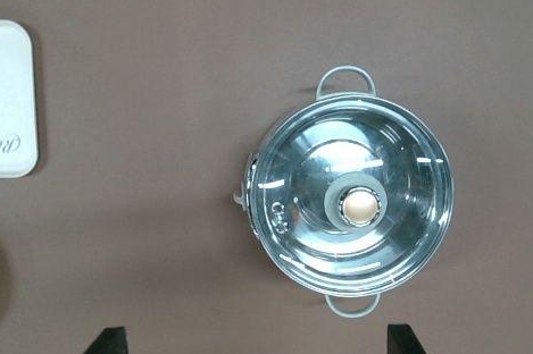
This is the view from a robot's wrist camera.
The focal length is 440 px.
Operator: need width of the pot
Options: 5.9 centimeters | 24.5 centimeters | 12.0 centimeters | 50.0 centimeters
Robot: 24.5 centimeters
